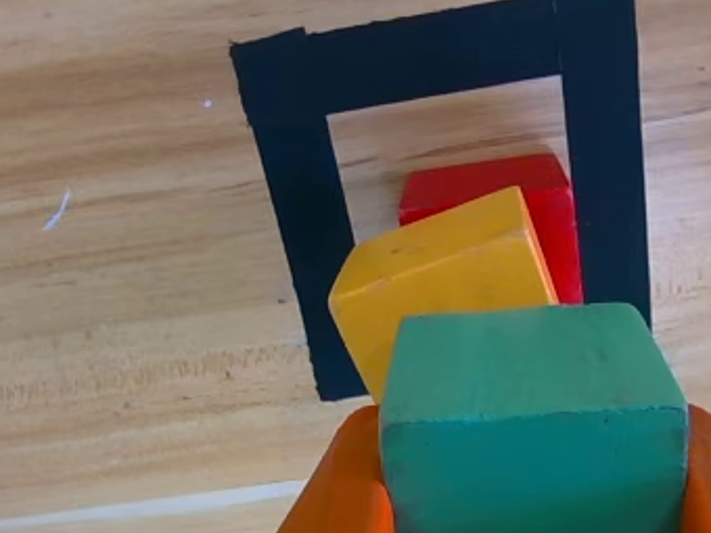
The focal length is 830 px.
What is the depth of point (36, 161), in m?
0.22
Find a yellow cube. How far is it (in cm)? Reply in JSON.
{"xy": [440, 279], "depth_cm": 15.3}
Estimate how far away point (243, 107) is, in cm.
21.5
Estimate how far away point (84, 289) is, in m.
0.24
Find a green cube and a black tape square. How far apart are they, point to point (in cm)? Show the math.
Green cube: pixel (532, 454), depth ≈ 11.5 cm
Black tape square: pixel (287, 193), depth ≈ 22.5 cm
Gap across the image ≈ 8.6 cm
Depth gap = 22.5 − 11.5 = 11.0 cm
Straight-line distance = √(gap across the image² + depth gap²) = √(8.6² + 11.0²) = 14.0 cm
